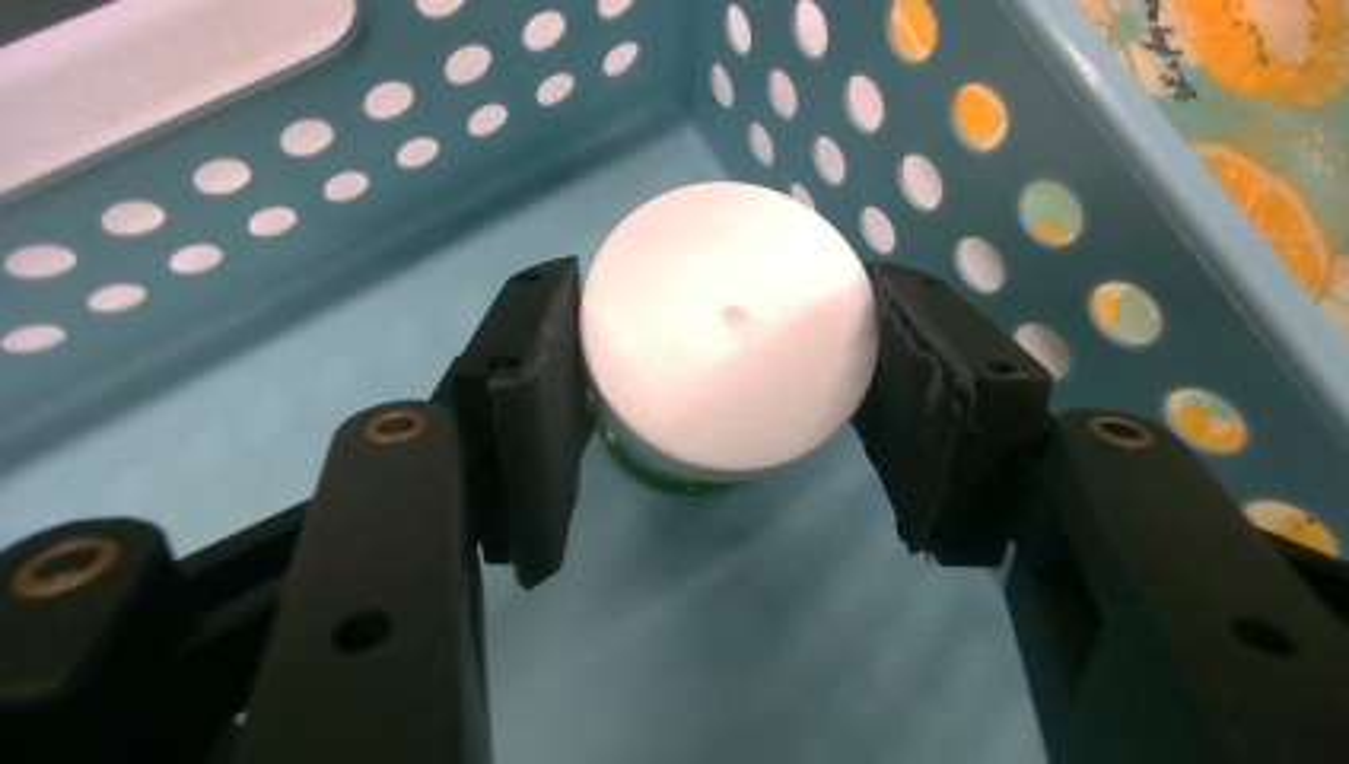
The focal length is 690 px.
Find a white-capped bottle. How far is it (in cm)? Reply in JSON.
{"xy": [726, 326], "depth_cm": 8.3}
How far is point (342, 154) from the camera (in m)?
0.123
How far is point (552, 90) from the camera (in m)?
0.137
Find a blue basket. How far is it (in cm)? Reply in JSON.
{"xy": [192, 240], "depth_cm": 12.1}
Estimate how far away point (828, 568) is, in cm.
14.0
